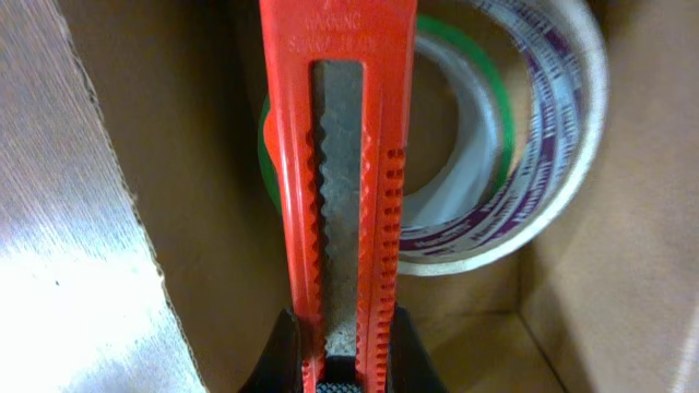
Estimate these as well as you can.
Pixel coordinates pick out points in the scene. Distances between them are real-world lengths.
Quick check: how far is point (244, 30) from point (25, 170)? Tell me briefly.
The distance of point (244, 30) from point (25, 170) is about 143 millimetres.

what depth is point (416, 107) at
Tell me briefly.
Point (416, 107) sits 166 millimetres from the camera.

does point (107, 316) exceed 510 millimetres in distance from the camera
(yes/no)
No

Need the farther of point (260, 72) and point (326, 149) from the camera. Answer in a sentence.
Of the two, point (260, 72) and point (326, 149), the farther is point (260, 72).

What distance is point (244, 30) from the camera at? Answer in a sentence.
From the viewpoint of this photo, point (244, 30) is 156 millimetres away.

